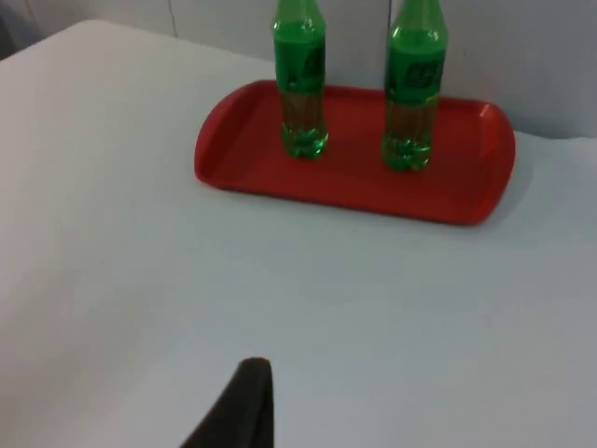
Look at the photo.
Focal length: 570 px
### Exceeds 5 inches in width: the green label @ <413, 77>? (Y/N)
N

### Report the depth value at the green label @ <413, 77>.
I'd estimate 23.7 inches.

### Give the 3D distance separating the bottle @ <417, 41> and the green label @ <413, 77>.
About 1.4 inches.

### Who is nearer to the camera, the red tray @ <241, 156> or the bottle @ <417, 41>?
It's the bottle.

